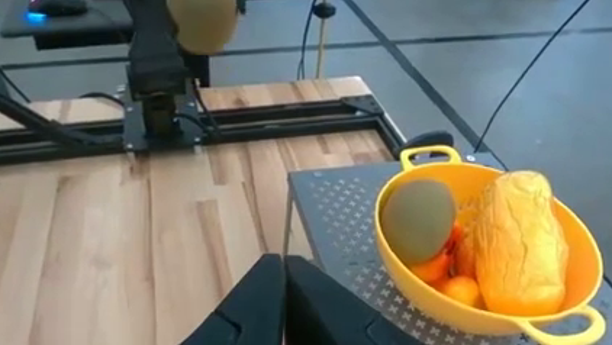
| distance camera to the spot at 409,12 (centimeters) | 364.8 |
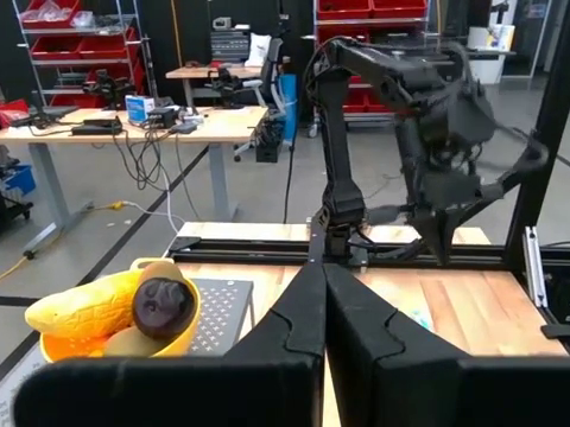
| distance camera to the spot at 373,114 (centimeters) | 463.6 |
